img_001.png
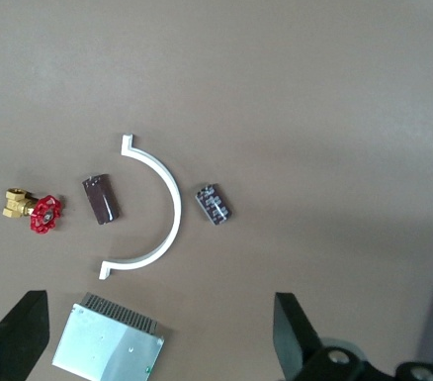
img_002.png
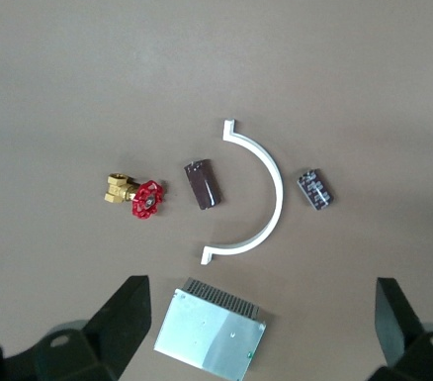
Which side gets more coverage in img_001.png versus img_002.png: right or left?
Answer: right
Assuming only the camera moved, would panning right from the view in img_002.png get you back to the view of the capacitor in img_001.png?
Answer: yes
